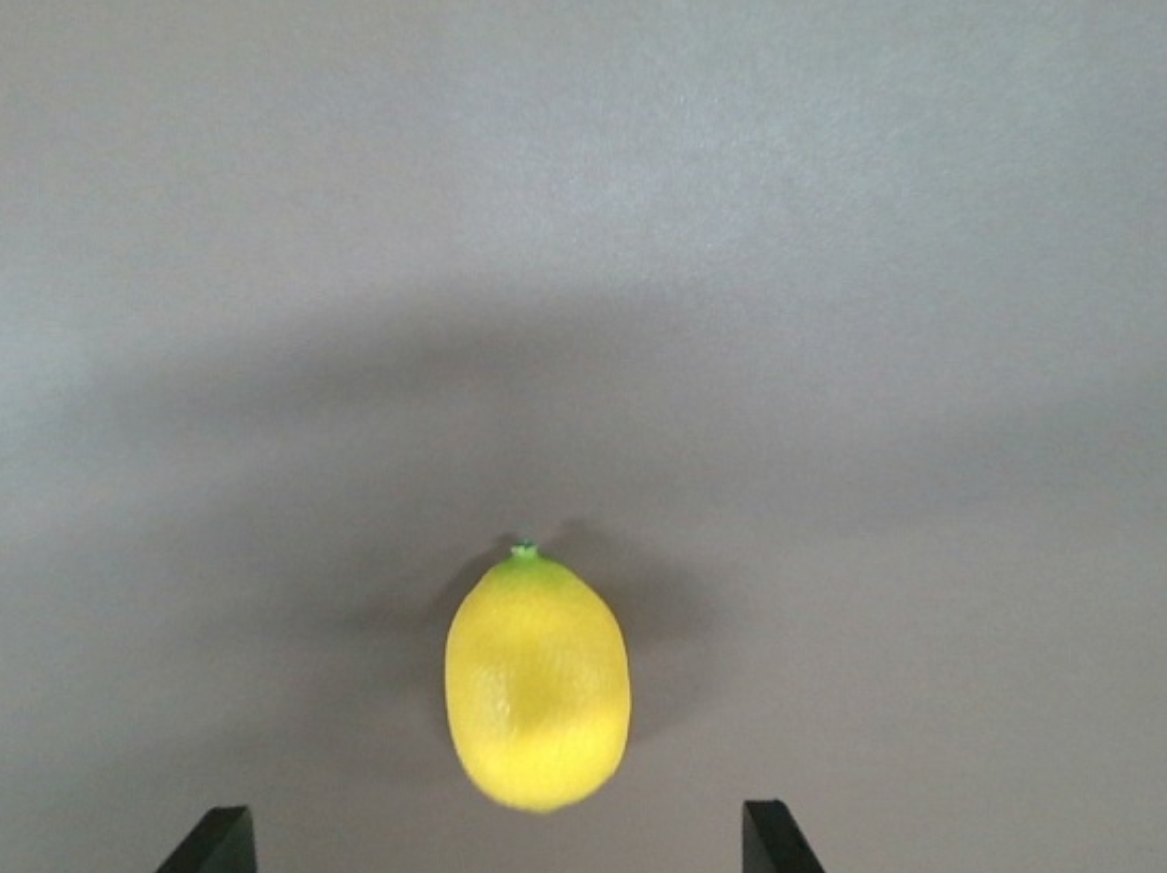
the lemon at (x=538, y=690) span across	0.056 m.
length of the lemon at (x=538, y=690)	0.080 m.
